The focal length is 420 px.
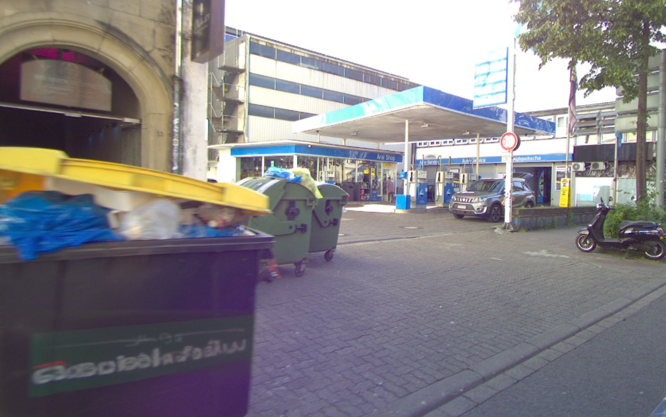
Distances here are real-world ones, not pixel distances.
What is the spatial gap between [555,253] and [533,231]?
4.01 metres

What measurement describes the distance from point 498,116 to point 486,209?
510 cm

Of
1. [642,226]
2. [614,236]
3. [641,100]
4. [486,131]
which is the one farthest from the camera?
[486,131]

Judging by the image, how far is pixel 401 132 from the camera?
23617 millimetres

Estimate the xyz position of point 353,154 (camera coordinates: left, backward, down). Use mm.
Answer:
(-1253, -25496, -3199)

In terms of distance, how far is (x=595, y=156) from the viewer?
28389 millimetres

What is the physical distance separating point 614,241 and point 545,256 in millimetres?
1803

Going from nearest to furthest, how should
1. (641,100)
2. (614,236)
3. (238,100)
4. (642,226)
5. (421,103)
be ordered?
(642,226) → (614,236) → (641,100) → (421,103) → (238,100)

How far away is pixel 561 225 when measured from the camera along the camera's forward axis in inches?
597

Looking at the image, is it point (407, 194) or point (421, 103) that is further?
point (407, 194)

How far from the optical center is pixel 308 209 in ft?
21.1

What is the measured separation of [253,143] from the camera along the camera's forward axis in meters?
24.4

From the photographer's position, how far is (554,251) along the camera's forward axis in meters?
9.58

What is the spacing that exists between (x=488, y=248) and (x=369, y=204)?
13.0 m

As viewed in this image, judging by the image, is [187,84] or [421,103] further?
[421,103]

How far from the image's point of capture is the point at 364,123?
2073cm

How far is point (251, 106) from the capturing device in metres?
29.4

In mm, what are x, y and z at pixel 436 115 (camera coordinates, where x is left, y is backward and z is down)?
(-4492, -17721, -3858)

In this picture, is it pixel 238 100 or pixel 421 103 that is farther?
pixel 238 100

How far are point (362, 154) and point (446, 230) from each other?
14.6 metres

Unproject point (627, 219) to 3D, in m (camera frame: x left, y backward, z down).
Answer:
(-6.64, -9.25, 0.24)

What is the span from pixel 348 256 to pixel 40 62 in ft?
19.0

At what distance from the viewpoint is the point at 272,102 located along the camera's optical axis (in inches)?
1192
